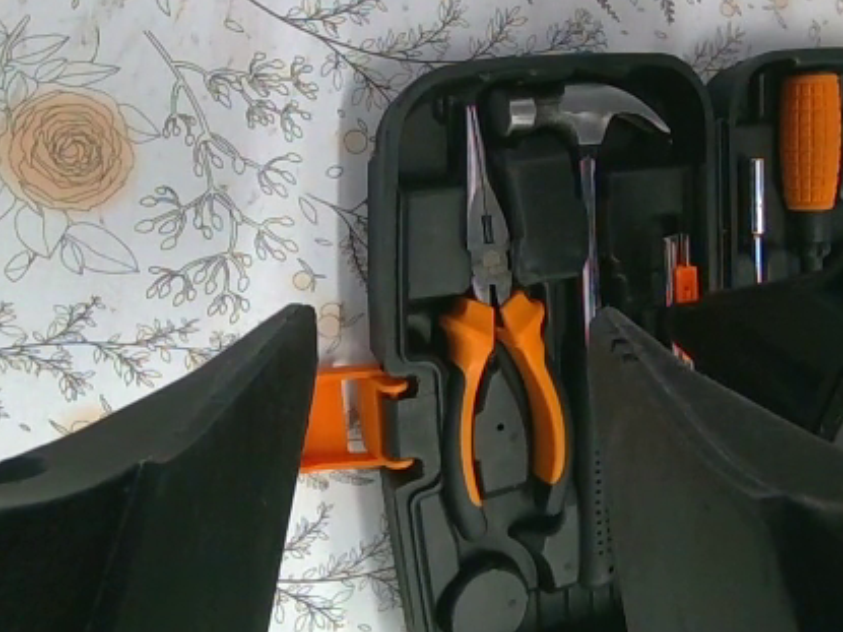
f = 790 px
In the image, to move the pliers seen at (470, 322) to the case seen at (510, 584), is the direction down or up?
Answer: Down.
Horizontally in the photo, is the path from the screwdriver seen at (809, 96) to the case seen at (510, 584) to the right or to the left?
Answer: Left.
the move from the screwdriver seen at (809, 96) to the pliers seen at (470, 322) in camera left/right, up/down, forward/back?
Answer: Left: 15.1 centimeters; down: 9.2 centimeters; back: 6.0 centimeters.
